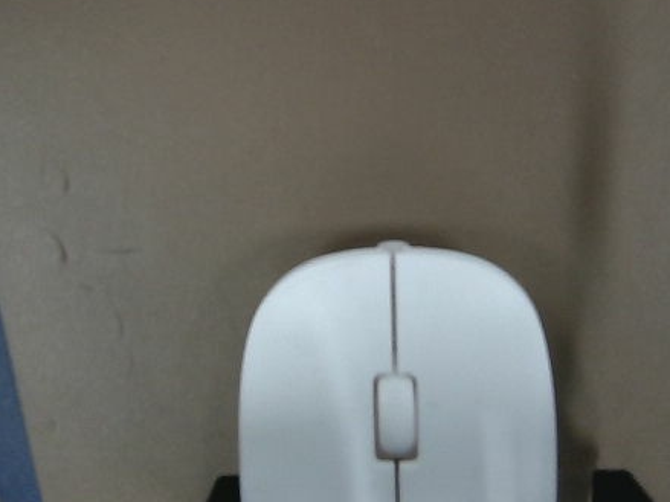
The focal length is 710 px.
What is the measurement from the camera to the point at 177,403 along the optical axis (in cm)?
15.3

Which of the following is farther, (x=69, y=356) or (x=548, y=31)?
(x=69, y=356)

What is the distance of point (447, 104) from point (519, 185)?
0.02 metres

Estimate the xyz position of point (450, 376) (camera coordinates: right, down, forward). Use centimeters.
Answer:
(2.1, 2.2, 12.7)

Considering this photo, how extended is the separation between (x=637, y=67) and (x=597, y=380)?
0.06m

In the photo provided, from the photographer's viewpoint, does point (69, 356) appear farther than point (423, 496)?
Yes

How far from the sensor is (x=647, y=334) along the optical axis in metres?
0.14

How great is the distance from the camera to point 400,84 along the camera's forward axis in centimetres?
12.8

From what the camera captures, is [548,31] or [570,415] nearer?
[548,31]

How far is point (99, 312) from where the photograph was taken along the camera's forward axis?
0.15 metres

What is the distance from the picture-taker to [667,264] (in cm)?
13.4

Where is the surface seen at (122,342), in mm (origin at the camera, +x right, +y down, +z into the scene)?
(-44, 19, 149)

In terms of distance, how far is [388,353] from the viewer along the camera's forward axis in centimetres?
12.7

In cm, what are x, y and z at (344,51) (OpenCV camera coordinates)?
(0.2, -3.6, 12.7)

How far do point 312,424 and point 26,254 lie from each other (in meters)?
0.07

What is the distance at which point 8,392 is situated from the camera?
15.5 cm

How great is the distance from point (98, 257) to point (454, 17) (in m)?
0.08

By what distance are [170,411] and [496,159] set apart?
8.6cm

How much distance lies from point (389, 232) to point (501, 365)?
0.107 ft

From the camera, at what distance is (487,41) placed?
4.90 inches

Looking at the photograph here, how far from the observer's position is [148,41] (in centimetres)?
12.9
